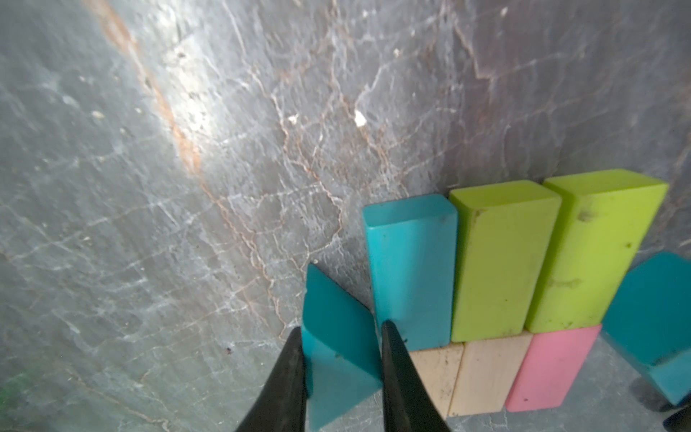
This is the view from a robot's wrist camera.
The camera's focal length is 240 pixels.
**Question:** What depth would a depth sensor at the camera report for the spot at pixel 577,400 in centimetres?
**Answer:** 15.7 centimetres

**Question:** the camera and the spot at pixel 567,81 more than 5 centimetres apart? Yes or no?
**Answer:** Yes

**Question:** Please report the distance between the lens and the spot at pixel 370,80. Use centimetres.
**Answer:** 7.2 centimetres

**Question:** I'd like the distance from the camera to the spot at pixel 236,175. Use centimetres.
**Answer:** 8.1 centimetres

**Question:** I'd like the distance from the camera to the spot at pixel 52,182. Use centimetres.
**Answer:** 7.9 centimetres

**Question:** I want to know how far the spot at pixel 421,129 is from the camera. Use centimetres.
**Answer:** 7.8 centimetres

